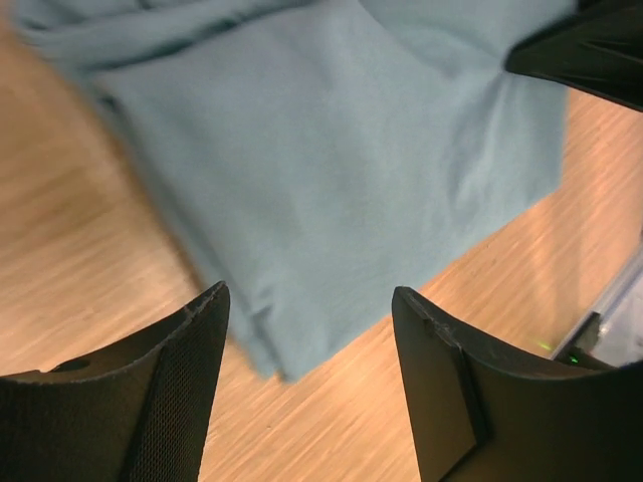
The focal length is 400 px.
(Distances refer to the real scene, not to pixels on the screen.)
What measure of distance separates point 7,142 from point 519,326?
495mm

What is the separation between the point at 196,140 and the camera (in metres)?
0.181

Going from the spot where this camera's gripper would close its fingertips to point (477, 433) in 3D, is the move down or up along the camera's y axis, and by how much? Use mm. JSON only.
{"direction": "down", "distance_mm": 18}

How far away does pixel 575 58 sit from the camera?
0.208 metres

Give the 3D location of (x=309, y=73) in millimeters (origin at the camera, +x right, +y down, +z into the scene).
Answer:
(-6, -87, 201)

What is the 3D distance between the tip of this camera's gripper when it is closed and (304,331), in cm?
11.9

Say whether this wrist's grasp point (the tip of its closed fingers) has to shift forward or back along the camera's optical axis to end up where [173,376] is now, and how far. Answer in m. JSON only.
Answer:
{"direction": "back", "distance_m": 0.060}

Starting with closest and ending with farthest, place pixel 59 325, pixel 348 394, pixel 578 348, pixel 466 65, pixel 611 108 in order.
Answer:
pixel 59 325
pixel 466 65
pixel 348 394
pixel 611 108
pixel 578 348

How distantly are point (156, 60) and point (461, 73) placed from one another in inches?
7.09

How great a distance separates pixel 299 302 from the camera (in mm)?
250

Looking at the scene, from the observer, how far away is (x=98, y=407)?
0.192ft

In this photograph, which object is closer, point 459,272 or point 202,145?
point 202,145

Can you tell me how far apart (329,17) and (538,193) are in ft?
0.908

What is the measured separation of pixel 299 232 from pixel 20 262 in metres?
0.133

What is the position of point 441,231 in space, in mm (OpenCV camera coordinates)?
(93, -9, 309)

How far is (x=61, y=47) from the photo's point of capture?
0.148 m

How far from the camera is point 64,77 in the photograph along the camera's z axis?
15.1 centimetres

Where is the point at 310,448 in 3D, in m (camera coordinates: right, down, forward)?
(-0.009, 0.157, 0.300)

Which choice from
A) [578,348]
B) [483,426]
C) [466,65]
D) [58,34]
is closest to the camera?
[483,426]

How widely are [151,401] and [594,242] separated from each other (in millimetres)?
614

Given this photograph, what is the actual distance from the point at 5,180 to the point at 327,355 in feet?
0.681

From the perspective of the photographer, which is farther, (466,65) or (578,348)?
(578,348)

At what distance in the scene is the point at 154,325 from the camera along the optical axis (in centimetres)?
10.1

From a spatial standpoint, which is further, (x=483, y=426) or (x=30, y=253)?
(x=30, y=253)

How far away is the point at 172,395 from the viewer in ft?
0.292

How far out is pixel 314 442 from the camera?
300 mm

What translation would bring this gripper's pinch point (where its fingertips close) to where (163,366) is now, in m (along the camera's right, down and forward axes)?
(-0.031, 0.008, -0.066)
